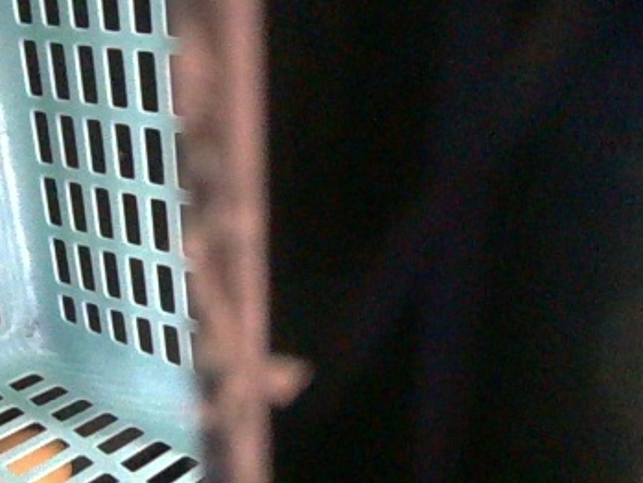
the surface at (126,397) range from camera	314 mm
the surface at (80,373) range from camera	328 mm
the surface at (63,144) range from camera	303 mm
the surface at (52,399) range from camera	319 mm
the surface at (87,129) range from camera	294 mm
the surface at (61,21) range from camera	283 mm
